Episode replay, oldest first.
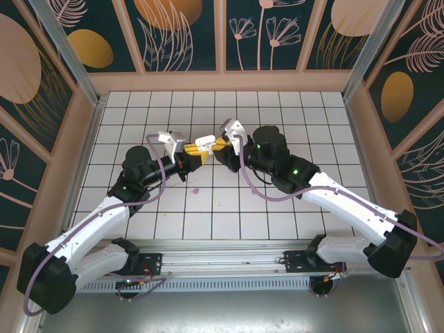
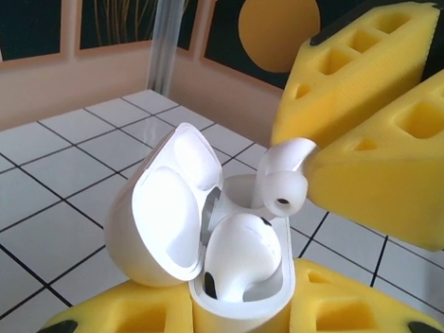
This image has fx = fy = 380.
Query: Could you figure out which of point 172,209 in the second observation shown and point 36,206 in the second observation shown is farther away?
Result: Point 36,206 in the second observation shown
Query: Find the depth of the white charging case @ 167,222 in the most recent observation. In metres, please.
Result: 0.076 m
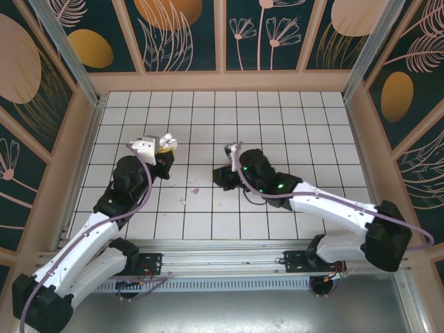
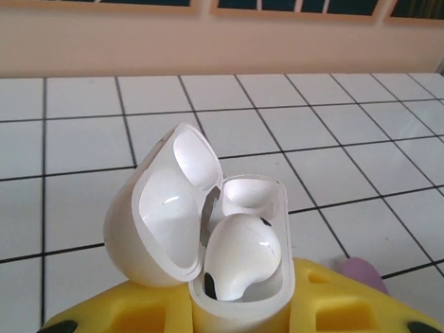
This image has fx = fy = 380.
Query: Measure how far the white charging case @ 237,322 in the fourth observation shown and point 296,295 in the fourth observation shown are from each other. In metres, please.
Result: 0.013 m
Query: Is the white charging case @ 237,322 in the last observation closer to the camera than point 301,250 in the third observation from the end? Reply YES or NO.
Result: YES
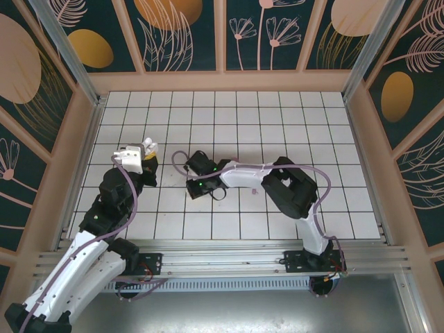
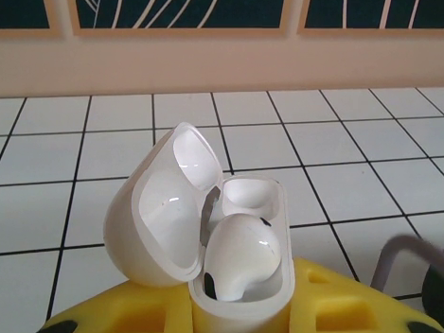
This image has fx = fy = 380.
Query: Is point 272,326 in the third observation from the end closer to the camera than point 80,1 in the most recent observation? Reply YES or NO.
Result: YES
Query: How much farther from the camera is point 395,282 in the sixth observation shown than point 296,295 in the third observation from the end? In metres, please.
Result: 0.317 m
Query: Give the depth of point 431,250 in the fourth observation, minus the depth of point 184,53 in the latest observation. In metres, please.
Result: -0.161 m
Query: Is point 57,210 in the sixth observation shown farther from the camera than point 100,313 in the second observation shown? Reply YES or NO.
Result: YES
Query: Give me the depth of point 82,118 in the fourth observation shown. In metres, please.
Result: 0.491 m
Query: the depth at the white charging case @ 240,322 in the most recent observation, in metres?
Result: 0.068 m
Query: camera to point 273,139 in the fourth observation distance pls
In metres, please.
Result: 0.532 m
